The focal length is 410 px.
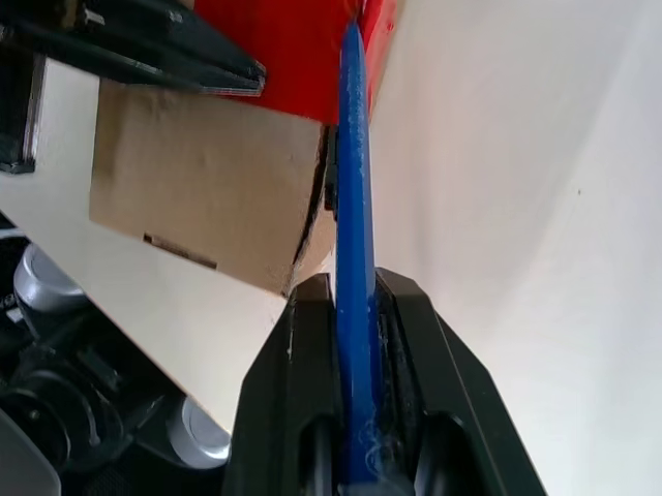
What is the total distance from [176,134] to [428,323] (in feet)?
0.366

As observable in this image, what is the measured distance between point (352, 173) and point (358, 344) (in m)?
0.037

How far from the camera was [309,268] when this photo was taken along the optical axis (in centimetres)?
15.3

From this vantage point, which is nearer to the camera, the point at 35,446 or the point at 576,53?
the point at 576,53

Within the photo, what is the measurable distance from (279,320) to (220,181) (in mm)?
82

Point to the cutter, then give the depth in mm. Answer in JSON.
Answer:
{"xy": [353, 207], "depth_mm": 82}

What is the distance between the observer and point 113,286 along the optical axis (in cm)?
26.3

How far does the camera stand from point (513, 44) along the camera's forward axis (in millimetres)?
163

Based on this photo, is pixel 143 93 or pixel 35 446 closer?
pixel 143 93

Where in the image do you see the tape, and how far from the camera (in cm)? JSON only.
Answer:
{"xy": [294, 57], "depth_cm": 11.9}

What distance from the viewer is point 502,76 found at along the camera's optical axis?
0.167 metres

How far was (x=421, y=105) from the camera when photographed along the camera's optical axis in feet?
0.584

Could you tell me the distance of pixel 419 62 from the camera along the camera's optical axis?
17.3 cm

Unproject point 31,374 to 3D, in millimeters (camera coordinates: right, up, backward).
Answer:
(-243, -106, -333)

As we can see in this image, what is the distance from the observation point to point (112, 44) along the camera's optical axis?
0.106 m

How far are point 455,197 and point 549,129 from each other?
46mm

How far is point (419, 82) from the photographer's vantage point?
0.175 metres

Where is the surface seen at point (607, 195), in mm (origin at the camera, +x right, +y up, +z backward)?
(118, 21, -169)

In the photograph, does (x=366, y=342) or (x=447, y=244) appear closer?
(x=366, y=342)
